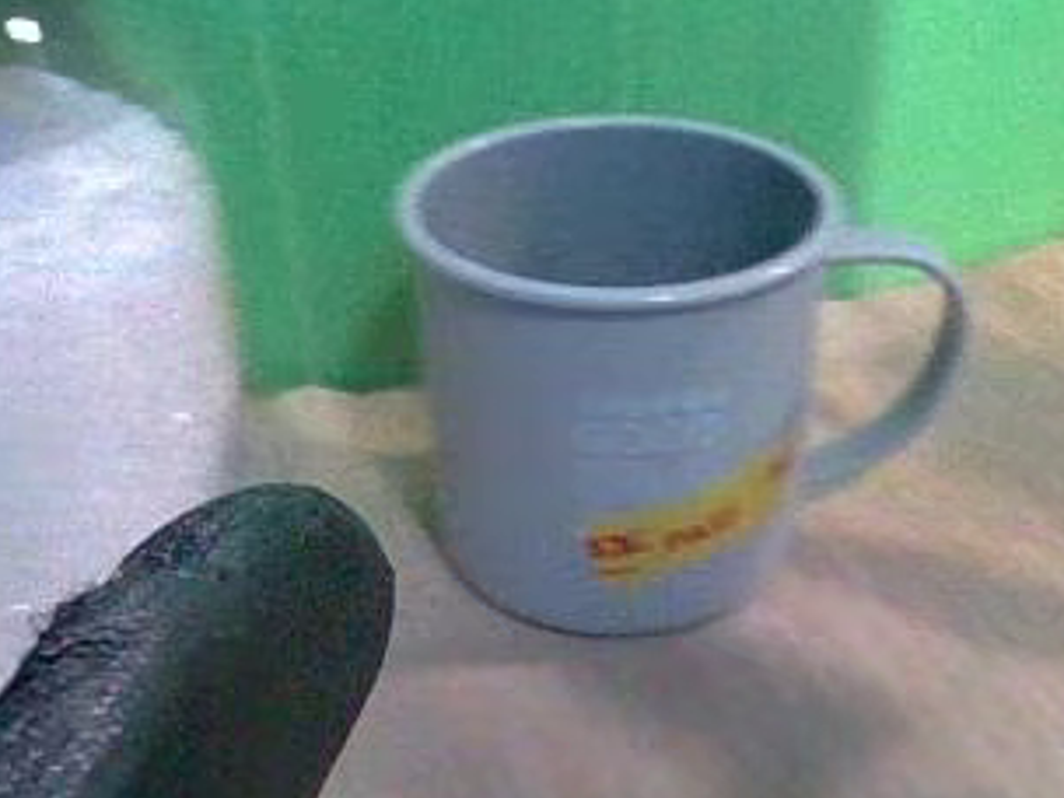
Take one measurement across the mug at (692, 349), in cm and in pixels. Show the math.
Real size ≈ 10.4 cm
Edge pixels: (663, 122), (728, 615)
Size in the image = √((728 - 663)² + (615 - 122)²) = 497 px
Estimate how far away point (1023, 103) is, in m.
0.40
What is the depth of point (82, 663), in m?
0.07
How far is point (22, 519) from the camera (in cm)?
23.2
